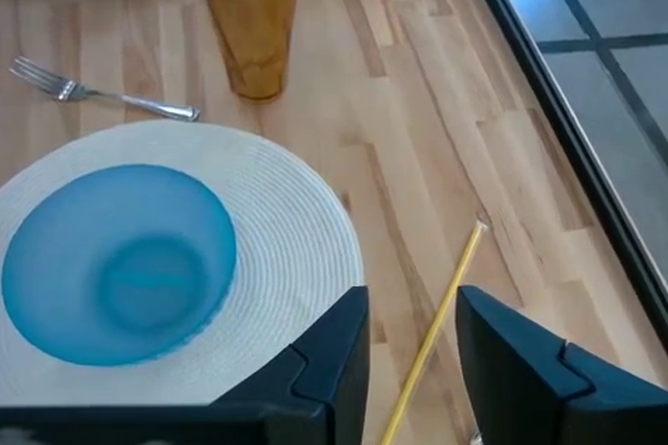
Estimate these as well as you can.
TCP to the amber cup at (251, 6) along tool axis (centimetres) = 34
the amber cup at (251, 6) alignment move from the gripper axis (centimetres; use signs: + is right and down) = (-12, -10)
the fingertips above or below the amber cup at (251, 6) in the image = below
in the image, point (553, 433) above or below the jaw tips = below
